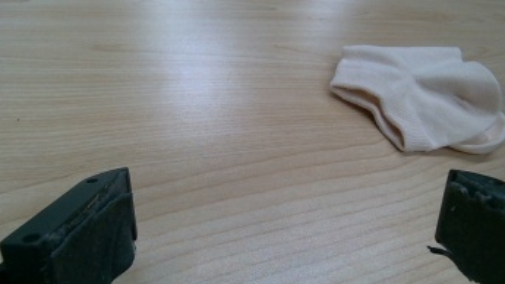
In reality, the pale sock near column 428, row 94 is 9.1 cm wide.
